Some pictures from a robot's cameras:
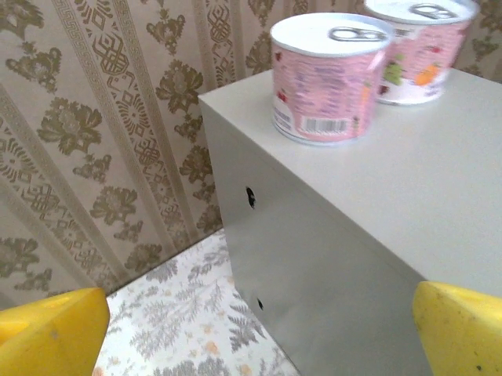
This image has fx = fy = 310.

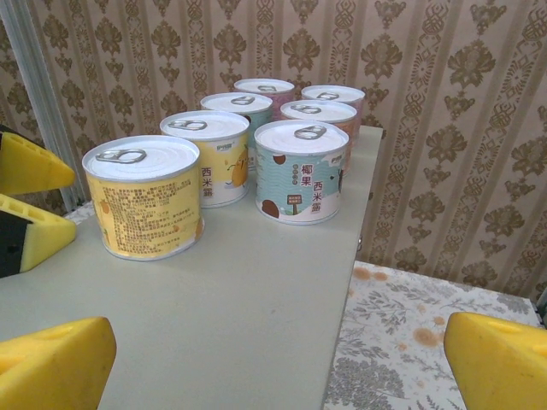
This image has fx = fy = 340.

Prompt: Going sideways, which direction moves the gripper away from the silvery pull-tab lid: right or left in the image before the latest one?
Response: Left.

